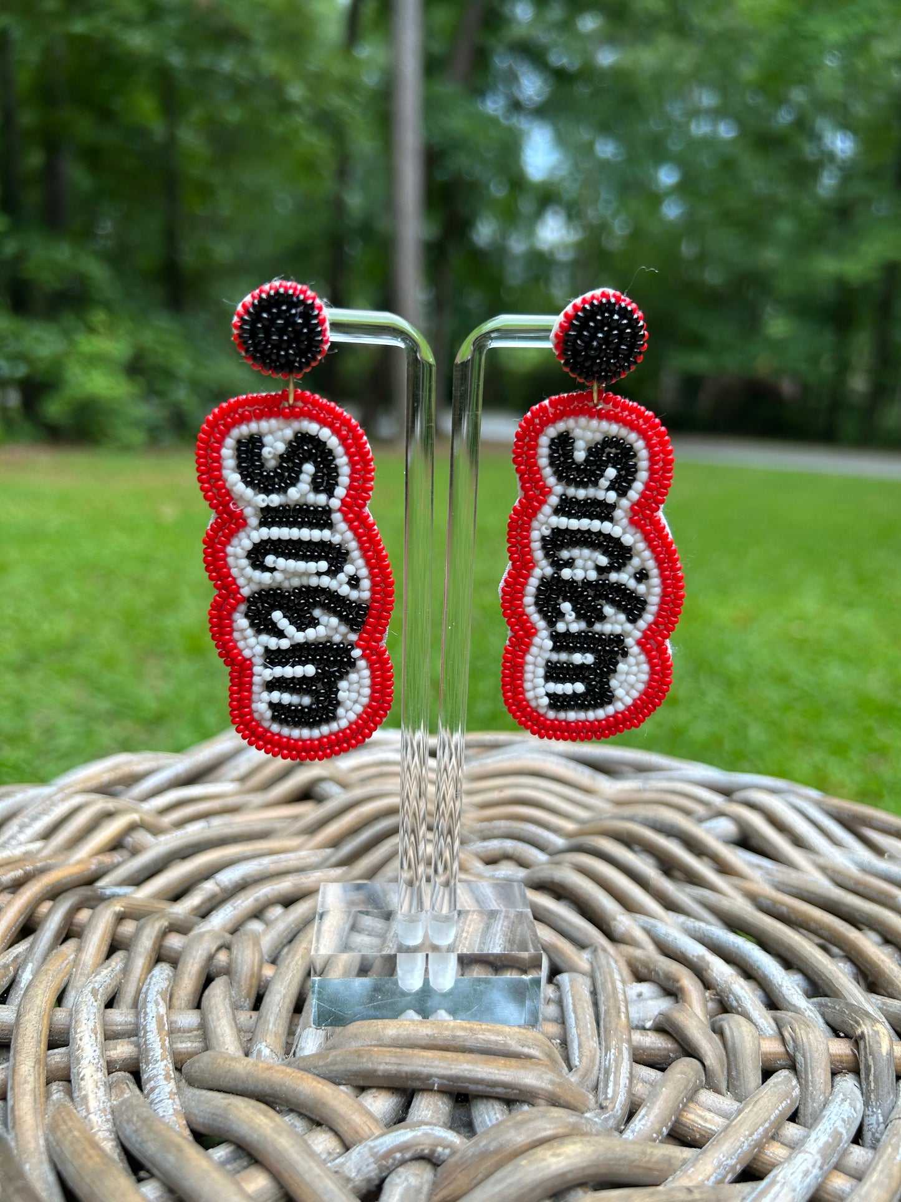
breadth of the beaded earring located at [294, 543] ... 1.2 inches
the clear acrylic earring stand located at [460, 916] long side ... 4.8 inches
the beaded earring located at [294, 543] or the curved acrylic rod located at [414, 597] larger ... the curved acrylic rod
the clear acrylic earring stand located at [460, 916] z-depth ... 10.4 inches
